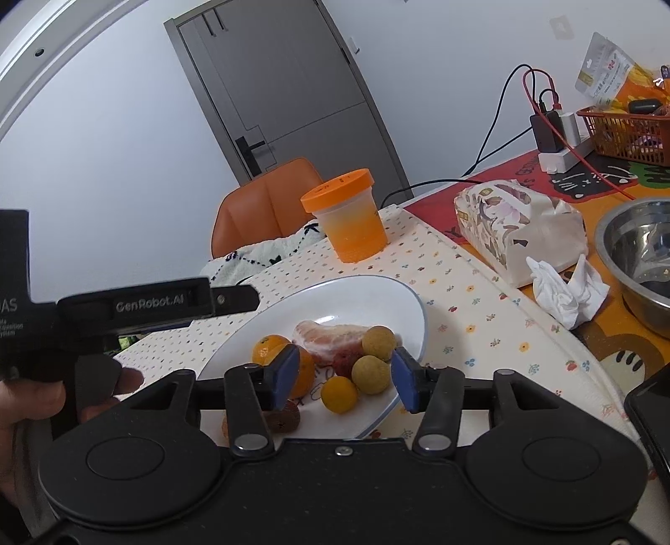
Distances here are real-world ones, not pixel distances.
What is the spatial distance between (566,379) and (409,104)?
1396mm

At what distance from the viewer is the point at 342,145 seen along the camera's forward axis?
1.662m

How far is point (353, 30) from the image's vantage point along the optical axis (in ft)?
4.080

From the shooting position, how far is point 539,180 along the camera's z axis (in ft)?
1.333

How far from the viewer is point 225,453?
0.175ft

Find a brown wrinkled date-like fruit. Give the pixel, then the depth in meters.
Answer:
[287, 419], 0.196 meters

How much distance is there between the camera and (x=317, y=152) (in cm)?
164.9

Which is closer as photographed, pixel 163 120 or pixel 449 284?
pixel 449 284

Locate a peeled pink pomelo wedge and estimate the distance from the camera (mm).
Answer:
(323, 340), 250 mm

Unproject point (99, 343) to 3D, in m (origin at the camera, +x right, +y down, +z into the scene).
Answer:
(-0.129, 0.035, 0.124)

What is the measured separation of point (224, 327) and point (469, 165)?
41.69 inches

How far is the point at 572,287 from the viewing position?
184 millimetres

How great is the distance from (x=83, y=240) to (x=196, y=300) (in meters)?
2.118

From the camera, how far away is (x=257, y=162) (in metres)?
1.601

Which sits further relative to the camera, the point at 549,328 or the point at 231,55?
the point at 231,55

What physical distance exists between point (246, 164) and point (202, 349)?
1.434 metres

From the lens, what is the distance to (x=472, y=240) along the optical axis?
315mm

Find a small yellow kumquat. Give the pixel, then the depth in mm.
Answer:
(339, 394), 194 mm

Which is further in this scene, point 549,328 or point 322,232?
point 322,232

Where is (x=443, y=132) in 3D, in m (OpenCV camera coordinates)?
(0.403, -0.587, 1.129)

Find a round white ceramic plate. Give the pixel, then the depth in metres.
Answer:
[402,294], 0.240 metres
